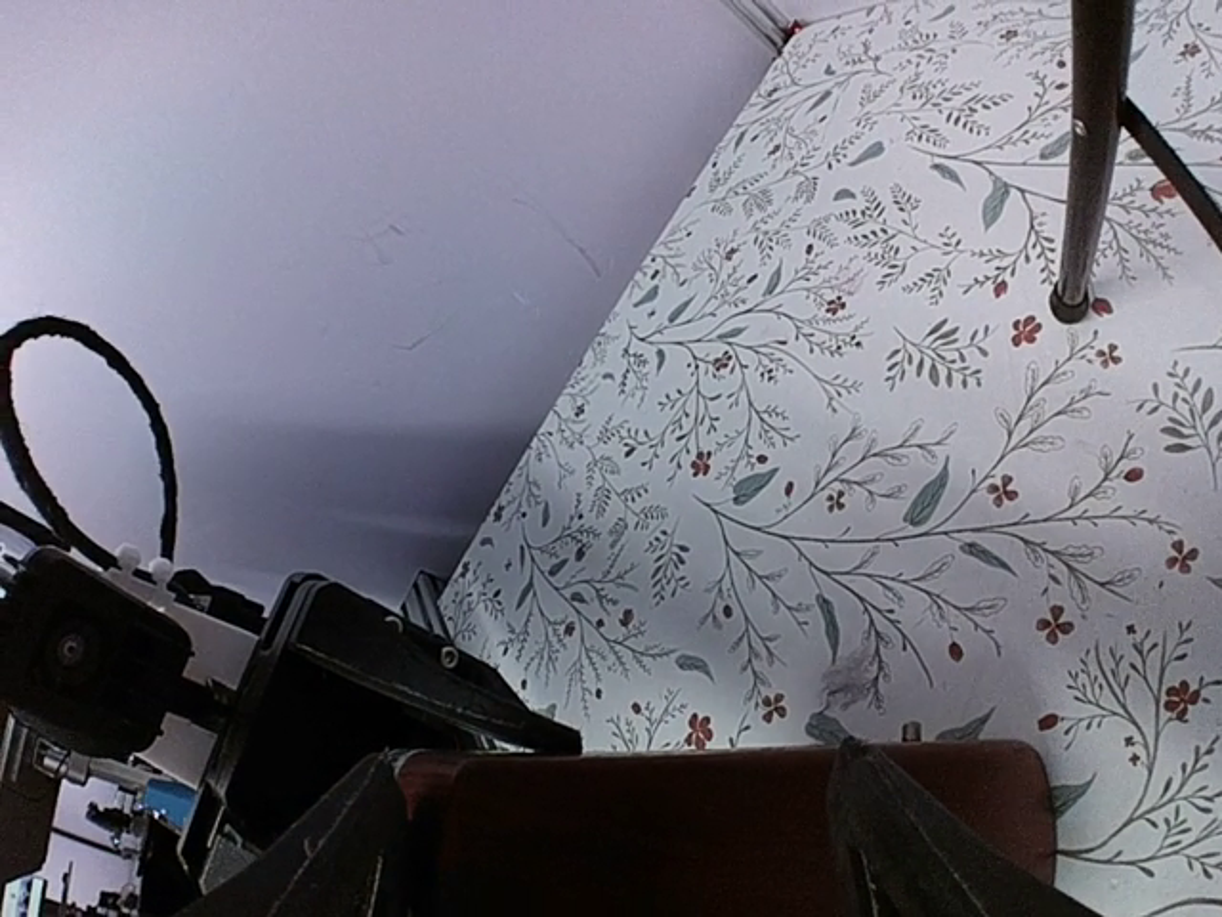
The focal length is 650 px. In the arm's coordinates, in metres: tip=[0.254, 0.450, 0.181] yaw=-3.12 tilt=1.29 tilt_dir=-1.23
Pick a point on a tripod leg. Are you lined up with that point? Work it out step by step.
Tripod leg: at (1104, 27)
Where the gripper would land, going straight down: (708, 800)
Error right in the image: about 0.138 m
Error up in the image: about 0.099 m
Image right, in the arm's axes = (cos(yaw), sin(yaw)) = (cos(-3.12), sin(-3.12)) = (-1.000, -0.022)
Image up, in the arm's axes = (-sin(yaw), cos(yaw)) = (0.022, -1.000)
Move = error right * image right + error up * image up = 0.138 * (-1.000, -0.022) + 0.099 * (0.022, -1.000) = (-0.136, -0.102) m
New position = tip + move = (0.254, 0.450) + (-0.136, -0.102) = (0.118, 0.348) m
Length of the move = sqrt((-0.136)^2 + (-0.102)^2) = 0.170 m
Lined up (within 0.02 m)? 0.170 >= 0.02, so no
